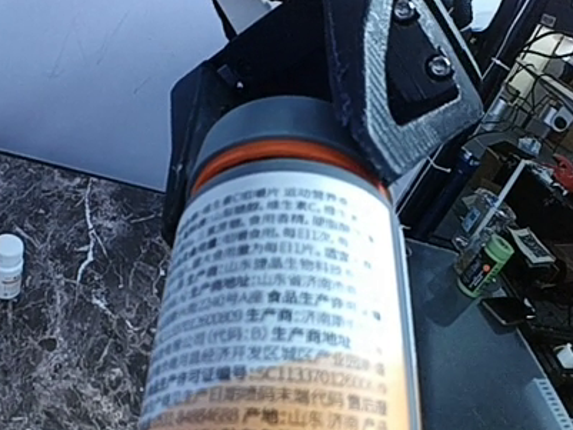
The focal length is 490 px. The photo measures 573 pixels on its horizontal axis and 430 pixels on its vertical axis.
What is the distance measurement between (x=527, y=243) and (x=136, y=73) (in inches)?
117.12

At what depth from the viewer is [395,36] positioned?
0.14m

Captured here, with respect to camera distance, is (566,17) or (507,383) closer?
(507,383)

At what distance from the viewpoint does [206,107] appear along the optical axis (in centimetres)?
15.8

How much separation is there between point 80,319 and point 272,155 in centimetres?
40.8

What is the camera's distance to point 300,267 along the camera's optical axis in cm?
8.1

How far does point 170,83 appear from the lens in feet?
2.13

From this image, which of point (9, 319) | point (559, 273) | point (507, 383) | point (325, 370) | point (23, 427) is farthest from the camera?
point (559, 273)

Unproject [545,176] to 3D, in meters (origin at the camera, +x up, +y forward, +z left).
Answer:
(0.303, 3.426, -1.995)

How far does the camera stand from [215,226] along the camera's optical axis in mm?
91

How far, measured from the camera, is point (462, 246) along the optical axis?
3.037 feet

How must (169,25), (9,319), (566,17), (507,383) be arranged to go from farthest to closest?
(566,17)
(507,383)
(169,25)
(9,319)

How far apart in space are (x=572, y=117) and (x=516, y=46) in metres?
0.24

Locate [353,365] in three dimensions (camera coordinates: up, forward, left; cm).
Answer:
(-2.3, 7.2, -1.0)

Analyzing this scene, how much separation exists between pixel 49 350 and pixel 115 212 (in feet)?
0.77

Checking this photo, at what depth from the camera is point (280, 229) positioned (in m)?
0.09

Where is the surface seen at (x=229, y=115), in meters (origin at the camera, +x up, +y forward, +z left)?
(0.024, 0.117, 0.014)

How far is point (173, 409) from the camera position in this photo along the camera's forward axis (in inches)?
2.74

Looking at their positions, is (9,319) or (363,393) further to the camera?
(9,319)

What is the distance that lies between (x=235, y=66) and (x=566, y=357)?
33.66 inches

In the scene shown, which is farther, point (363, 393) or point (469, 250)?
point (469, 250)

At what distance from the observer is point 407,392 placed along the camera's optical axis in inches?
3.07

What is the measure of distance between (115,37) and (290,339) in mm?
623
